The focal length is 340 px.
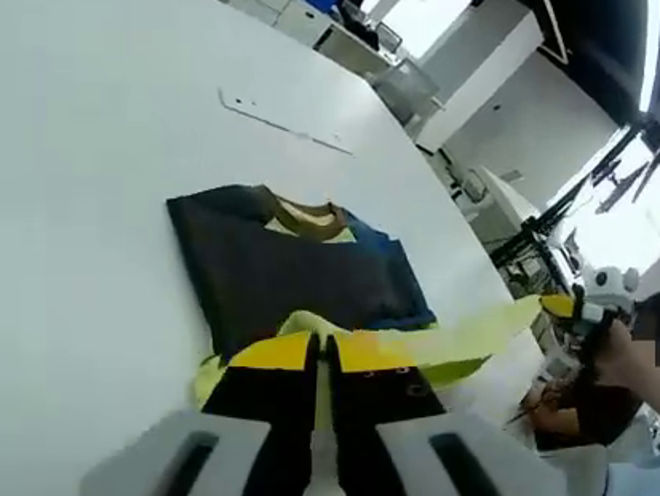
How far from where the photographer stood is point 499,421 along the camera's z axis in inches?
16.55

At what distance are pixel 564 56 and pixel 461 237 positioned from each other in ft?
16.064

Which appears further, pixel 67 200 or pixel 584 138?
pixel 584 138

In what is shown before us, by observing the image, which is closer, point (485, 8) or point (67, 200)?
point (67, 200)

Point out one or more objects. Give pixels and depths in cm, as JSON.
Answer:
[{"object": "garment", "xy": [299, 272], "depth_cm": 33.4}]

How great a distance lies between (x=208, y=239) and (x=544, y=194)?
506.1 cm

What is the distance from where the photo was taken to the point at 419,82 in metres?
2.691

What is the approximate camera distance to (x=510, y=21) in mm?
3217

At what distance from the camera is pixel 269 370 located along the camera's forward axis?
0.296ft

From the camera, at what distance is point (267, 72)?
0.622 m

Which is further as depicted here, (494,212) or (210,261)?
(494,212)

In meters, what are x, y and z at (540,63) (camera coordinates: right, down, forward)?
(3.445, -2.758, 4.011)

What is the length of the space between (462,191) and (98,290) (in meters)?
3.281

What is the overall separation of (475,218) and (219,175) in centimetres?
248.8

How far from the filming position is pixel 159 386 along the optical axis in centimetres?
19.2

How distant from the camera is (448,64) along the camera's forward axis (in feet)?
12.783

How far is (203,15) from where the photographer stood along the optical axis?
60.4 centimetres

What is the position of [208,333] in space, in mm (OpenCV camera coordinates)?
(-91, 68, 241)
